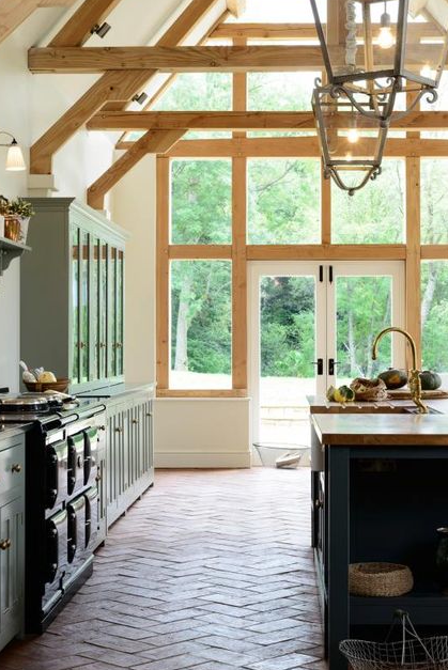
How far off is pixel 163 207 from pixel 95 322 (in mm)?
3464

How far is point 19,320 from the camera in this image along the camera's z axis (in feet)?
22.6

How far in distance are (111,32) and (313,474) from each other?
429 centimetres

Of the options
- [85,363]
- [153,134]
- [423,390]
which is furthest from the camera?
[153,134]

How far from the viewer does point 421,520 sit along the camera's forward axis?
422cm

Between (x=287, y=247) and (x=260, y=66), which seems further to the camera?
(x=287, y=247)

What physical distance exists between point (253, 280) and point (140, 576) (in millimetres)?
5661

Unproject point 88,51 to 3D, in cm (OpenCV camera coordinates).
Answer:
(-96, -200, 726)

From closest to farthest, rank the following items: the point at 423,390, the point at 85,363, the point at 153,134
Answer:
the point at 423,390 < the point at 85,363 < the point at 153,134

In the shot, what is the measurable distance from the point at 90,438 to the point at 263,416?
5.36m

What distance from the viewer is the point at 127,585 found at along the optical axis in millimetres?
5560

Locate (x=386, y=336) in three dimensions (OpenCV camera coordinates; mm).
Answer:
(1739, 11, 11076)

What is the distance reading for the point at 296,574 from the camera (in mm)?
5719

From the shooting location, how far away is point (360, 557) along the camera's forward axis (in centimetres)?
421

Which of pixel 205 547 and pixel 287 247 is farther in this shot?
pixel 287 247

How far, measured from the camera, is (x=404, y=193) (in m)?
11.1

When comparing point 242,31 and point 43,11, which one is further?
point 242,31

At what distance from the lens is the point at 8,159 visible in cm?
605

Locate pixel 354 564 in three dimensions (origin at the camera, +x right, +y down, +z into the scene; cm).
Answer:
(52, 91, 411)

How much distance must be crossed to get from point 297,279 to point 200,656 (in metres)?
7.09

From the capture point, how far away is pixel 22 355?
690 centimetres

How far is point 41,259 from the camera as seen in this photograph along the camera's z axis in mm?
6885

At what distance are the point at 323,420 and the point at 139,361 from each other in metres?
6.59
